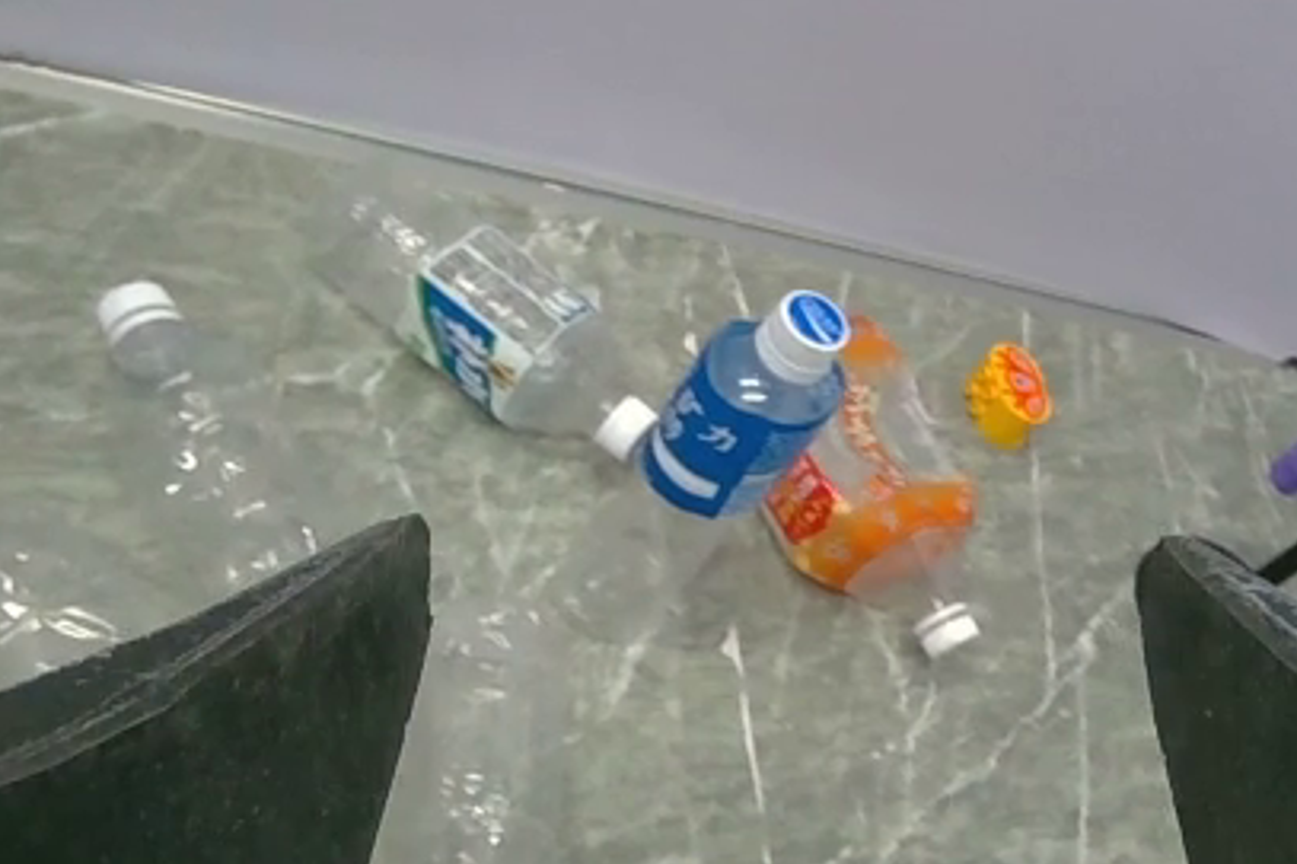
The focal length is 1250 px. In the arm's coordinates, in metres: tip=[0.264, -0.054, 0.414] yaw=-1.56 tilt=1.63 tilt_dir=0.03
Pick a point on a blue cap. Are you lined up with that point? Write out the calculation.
Blue cap: pixel (807, 317)
Where the gripper would land, going straight down: below the picture
Error right in the picture ≈ 0.088 m
Error up in the picture ≈ 0.262 m
Picture right, in the arm's axes = (cos(yaw), sin(yaw)) = (cos(-1.56), sin(-1.56)) = (0.011, -1.000)
Picture up, in the arm's axes = (-sin(yaw), cos(yaw)) = (1.000, 0.011)
Move = error right * picture right + error up * picture up = 0.088 * (0.011, -1.000) + 0.262 * (1.000, 0.011) = (0.263, -0.085) m
Goal = tip + move = (0.264, -0.054) + (0.263, -0.085) = (0.527, -0.139) m
Distance to move = sqrt(0.263^2 + (-0.085)^2) = 0.276 m
Lined up (within 0.02 m)? 0.276 >= 0.02, so no
